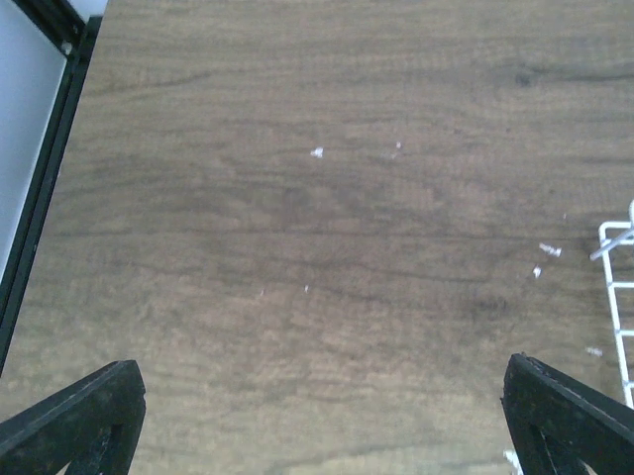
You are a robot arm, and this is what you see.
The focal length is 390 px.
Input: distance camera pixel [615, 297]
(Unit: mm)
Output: About 259 mm.
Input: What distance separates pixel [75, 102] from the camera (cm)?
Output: About 36.0 cm.
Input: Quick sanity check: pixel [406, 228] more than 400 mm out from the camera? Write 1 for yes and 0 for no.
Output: 0
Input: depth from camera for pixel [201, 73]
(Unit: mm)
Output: About 336 mm.
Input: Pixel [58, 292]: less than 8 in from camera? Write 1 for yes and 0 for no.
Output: 0
